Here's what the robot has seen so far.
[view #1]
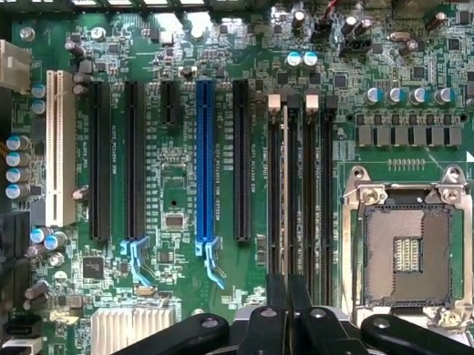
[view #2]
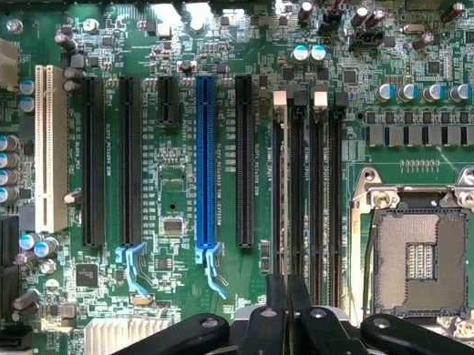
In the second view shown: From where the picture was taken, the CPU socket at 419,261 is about 193 millimetres away.
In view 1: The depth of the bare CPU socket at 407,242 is 206 millimetres.
